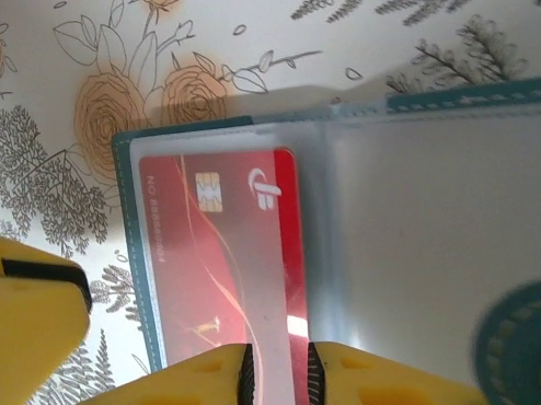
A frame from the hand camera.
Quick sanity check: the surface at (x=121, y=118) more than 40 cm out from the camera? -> No.
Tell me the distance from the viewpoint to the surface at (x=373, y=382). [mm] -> 71 mm.
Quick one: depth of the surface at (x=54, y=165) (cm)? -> 17.8 cm.
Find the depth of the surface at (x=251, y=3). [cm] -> 11.5 cm.
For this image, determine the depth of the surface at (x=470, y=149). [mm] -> 94 mm.
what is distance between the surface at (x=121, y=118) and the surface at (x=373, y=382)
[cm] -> 12.2 cm.
